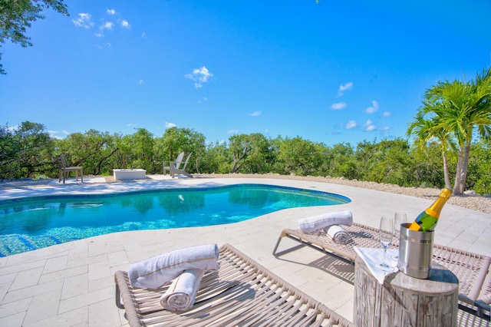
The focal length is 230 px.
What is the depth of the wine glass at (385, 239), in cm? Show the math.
Edge pixels: (386, 215), (386, 268)
True size ≈ 34.2 cm
Size in pixels = 268 - 215 = 53 px
Distance = focal length * true size / size in pixels = 230 * 34.2 / 53 = 148.4 cm
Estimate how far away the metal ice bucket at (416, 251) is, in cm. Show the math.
Edge pixels: (410, 223), (406, 274)
True size ≈ 25.2 cm
Size in pixels = sqrt((410 - 406)^2 + (274 - 223)^2) = 51 px
Distance = focal length * true size / size in pixels = 230 * 25.2 / 51 = 113.6 cm
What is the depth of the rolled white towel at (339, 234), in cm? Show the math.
Edge pixels: (328, 226), (347, 243)
True size ≈ 27.6 cm
Size in pixels = sqrt((347 - 328)^2 + (243 - 226)^2) = 25 px
Distance = focal length * true size / size in pixels = 230 * 27.6 / 25 = 253.9 cm
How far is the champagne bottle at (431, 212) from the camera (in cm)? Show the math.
Edge pixels: (450, 189), (416, 230)
True size ≈ 25.2 cm
Size in pixels = sqrt((450 - 416)^2 + (230 - 189)^2) = 53 px
Distance = focal length * true size / size in pixels = 230 * 25.2 / 53 = 109.4 cm
